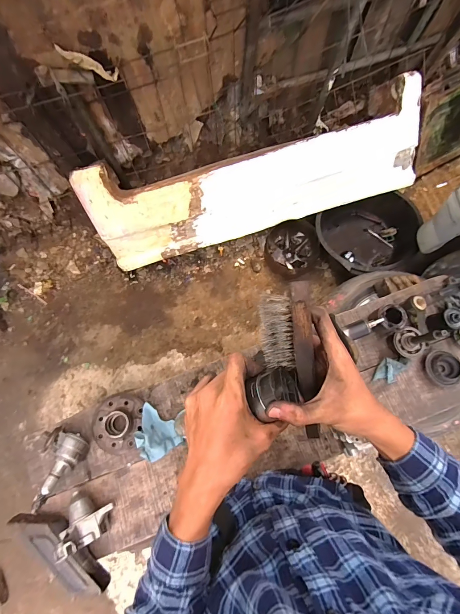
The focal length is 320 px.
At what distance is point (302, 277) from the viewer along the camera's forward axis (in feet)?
4.768

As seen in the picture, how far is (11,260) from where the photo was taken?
141.9cm

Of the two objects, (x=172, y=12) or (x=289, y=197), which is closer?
(x=172, y=12)

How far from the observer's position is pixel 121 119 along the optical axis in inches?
44.02

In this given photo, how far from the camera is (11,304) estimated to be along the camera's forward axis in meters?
1.369

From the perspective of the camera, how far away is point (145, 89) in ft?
3.340

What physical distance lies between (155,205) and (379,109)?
100.1 centimetres

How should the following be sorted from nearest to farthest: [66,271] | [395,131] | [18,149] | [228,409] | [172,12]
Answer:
[228,409] → [172,12] → [18,149] → [395,131] → [66,271]

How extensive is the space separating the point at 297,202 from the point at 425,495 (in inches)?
48.44

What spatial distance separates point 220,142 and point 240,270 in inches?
22.84

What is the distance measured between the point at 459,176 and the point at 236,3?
136.4 centimetres

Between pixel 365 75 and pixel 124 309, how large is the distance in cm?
145.8

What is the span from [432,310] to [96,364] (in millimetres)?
1244

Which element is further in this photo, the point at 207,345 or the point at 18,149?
the point at 207,345

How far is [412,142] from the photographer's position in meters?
1.296

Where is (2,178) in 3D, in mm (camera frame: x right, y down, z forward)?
(-836, -472, 1164)

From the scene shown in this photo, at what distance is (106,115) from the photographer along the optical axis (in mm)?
1069

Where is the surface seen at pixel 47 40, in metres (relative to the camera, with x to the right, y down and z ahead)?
(-0.458, -0.669, 0.795)

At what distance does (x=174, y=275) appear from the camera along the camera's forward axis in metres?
1.457

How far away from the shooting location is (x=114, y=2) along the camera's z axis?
76.2 centimetres

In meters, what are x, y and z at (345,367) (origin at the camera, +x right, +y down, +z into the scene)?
(0.111, 0.058, 0.304)

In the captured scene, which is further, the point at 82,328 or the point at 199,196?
the point at 82,328

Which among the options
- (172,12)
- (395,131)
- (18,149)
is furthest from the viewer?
(395,131)
